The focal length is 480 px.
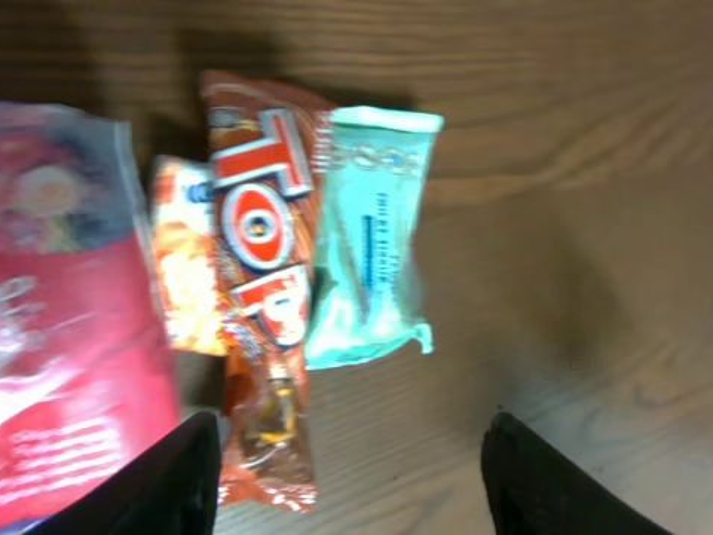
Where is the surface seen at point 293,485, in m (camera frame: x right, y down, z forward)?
(-0.026, 0.089, 0.195)

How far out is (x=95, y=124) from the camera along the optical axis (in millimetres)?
144

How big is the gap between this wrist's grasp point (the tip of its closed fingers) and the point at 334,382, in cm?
17.0

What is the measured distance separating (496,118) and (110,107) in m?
0.218

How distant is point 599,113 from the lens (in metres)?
0.356

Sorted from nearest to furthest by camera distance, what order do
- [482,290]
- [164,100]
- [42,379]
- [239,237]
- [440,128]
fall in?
[42,379] < [239,237] < [164,100] < [440,128] < [482,290]

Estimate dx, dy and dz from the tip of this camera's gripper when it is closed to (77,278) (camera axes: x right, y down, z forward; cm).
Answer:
(-7.3, -3.1, 3.3)

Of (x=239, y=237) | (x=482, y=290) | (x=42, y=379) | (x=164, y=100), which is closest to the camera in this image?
(x=42, y=379)

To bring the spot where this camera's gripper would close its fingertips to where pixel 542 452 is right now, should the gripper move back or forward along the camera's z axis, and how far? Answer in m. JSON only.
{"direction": "back", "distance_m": 0.020}

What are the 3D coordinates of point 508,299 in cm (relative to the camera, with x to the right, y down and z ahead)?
(10.2, 2.2, 32.7)

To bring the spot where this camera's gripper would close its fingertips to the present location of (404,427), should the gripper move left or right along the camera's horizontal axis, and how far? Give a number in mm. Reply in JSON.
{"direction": "right", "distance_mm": 32}

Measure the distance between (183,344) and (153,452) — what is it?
0.122 m

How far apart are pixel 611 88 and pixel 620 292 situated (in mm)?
160

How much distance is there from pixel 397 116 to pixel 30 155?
0.160m

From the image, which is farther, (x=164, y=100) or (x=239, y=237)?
(x=164, y=100)

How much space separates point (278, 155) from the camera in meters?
0.178

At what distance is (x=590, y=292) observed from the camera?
1.232ft

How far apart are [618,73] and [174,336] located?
14.29 inches

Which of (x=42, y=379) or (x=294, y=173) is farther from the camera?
(x=294, y=173)

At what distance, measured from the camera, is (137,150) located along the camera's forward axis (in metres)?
0.197

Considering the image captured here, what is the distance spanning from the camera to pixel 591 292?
377 millimetres

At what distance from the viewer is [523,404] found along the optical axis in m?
0.350

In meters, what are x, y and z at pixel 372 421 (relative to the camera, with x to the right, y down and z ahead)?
(0.009, 0.089, 0.278)

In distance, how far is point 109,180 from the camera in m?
0.141

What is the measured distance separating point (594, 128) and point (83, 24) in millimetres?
329

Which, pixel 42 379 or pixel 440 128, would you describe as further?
pixel 440 128

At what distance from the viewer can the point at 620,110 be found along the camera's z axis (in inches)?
14.53
